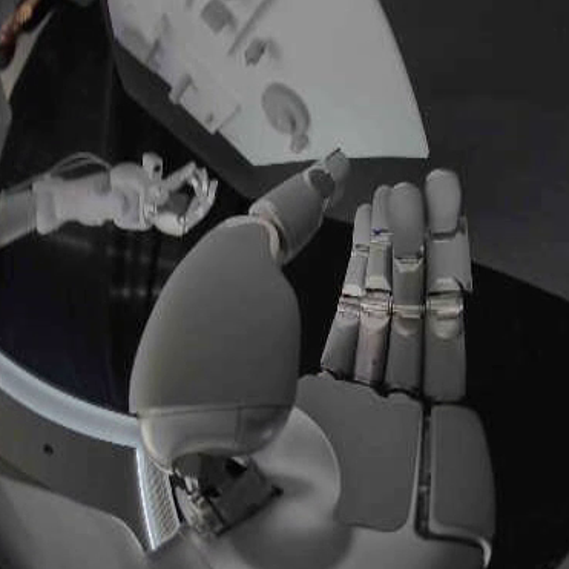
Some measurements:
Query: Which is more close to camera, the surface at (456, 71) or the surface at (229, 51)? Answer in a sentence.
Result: Between the surface at (456, 71) and the surface at (229, 51), the lens is nearest to the surface at (456, 71).
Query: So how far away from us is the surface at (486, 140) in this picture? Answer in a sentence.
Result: From the lens, the surface at (486, 140) is about 9.9 cm away.
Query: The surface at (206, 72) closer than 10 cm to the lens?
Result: no
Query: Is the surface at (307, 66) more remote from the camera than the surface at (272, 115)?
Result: no
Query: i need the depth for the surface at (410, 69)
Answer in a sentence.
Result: The camera sees the surface at (410, 69) at a depth of 10.1 cm.
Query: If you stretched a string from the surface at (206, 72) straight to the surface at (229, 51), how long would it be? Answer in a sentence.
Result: The surface at (229, 51) lies at a distance from the surface at (206, 72) of about 7.7 cm.
